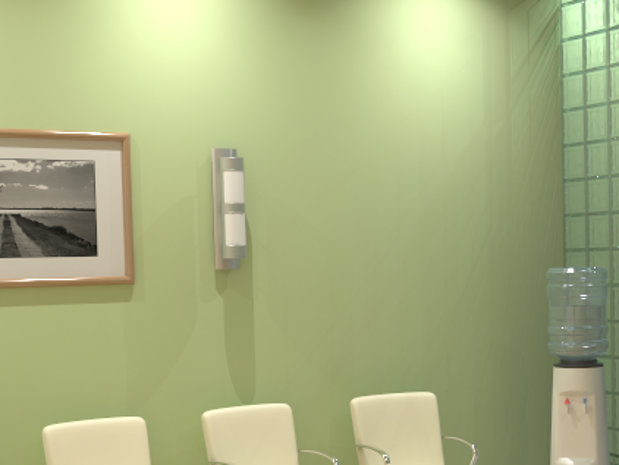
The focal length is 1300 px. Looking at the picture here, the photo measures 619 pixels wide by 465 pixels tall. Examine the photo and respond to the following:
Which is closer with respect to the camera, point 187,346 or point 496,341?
point 187,346

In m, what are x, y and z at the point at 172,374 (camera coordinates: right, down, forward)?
(-0.65, 0.68, 6.19)

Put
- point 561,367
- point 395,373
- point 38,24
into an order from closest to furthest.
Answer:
point 38,24, point 561,367, point 395,373

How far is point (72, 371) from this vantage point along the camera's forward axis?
19.5ft

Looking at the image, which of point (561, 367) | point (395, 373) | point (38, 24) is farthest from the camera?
point (395, 373)

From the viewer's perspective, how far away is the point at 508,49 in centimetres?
730

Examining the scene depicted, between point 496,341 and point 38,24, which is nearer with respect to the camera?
point 38,24

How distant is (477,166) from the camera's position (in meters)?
7.16

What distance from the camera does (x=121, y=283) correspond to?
6062 mm

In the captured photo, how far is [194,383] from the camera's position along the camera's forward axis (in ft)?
20.5

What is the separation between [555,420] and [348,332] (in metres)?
1.15

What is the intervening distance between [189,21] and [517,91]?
6.61 ft

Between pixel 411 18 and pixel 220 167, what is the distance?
1.46 meters

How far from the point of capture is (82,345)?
5972 millimetres

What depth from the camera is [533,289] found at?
24.1ft

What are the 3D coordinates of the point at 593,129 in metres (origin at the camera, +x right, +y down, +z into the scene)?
(1.58, -0.57, 7.24)

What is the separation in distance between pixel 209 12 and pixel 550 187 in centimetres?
228

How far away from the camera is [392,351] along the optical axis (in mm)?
6832

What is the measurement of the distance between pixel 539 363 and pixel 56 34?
10.6 ft

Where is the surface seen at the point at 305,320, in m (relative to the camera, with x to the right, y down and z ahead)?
(-0.02, 0.45, 6.57)

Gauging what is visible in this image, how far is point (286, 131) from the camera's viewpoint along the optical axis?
656cm

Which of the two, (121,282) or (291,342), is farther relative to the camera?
(291,342)

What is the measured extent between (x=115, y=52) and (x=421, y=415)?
235cm
